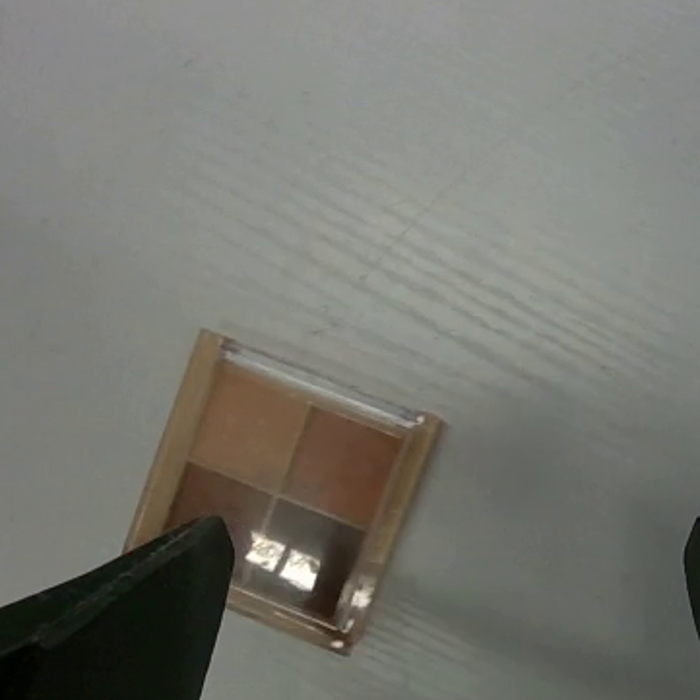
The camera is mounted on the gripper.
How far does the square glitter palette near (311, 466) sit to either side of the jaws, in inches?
Left by 1.5in.
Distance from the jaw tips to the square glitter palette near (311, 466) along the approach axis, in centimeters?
4.2cm.
